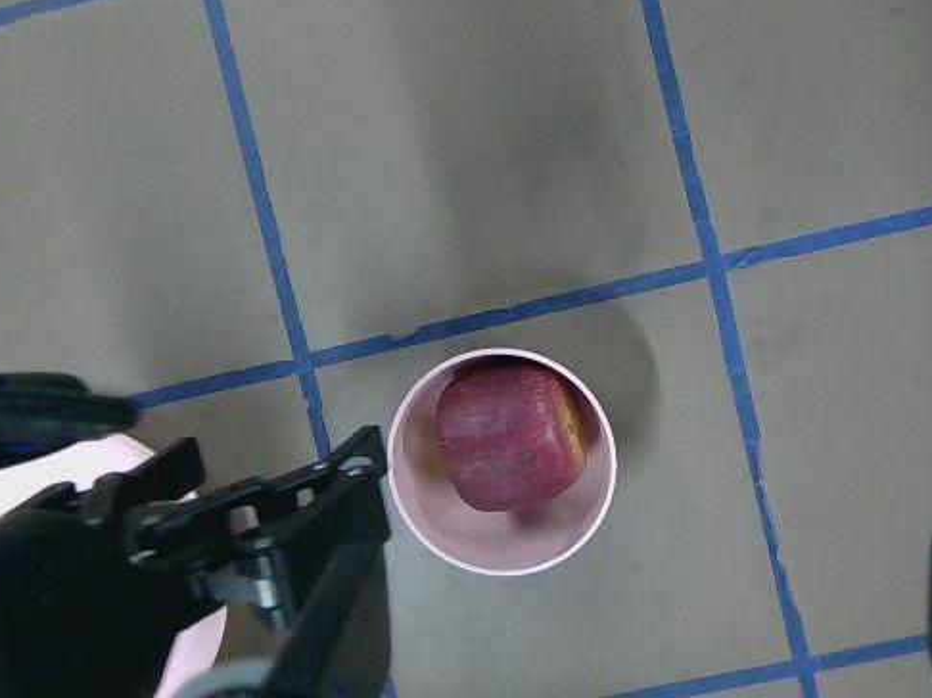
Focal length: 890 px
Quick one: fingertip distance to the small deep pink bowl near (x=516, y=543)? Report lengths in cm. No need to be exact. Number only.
34
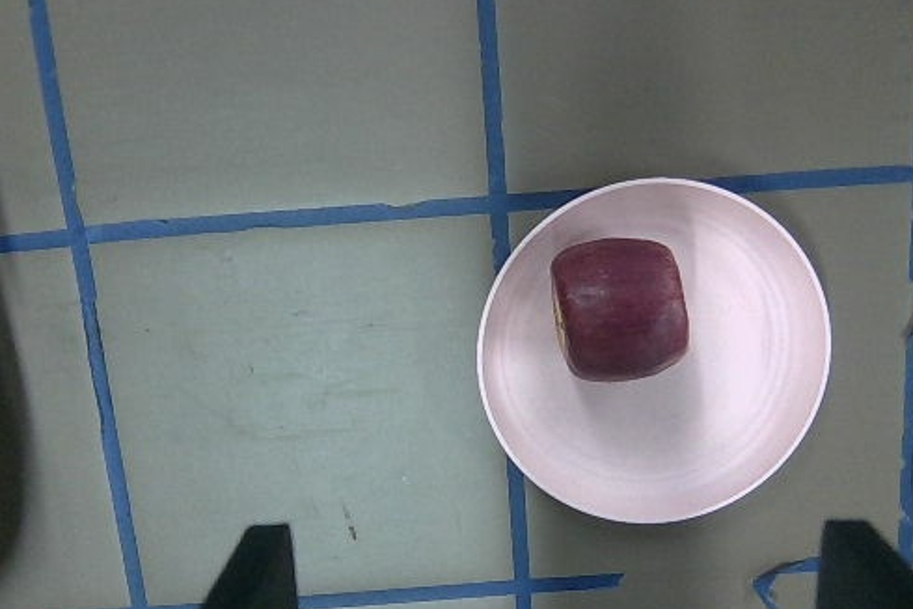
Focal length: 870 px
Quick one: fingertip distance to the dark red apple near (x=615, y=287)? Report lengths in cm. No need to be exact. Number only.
28
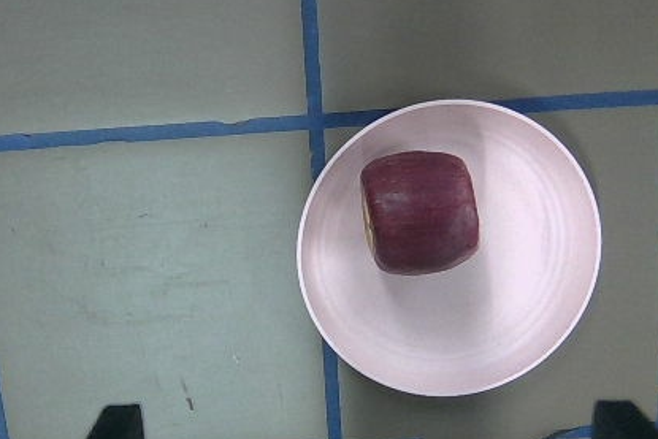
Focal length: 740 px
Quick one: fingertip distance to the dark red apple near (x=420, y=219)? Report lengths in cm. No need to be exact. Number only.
27
